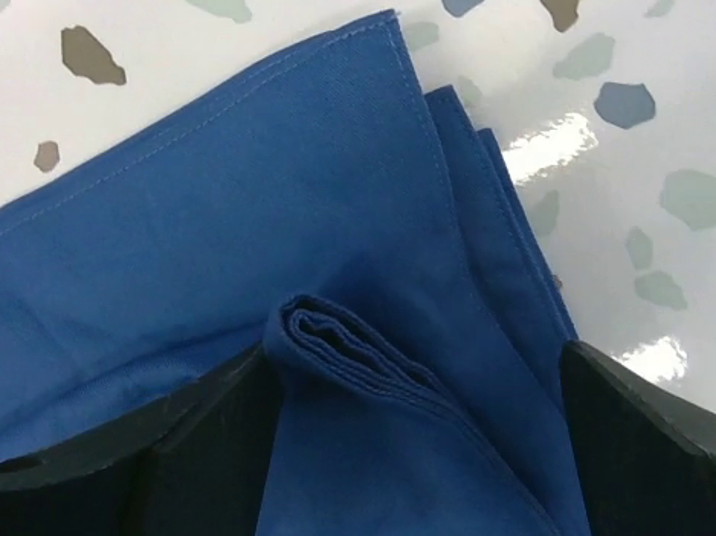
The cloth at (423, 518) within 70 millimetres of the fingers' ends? yes
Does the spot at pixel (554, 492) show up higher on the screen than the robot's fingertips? no
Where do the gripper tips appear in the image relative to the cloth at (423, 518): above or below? above
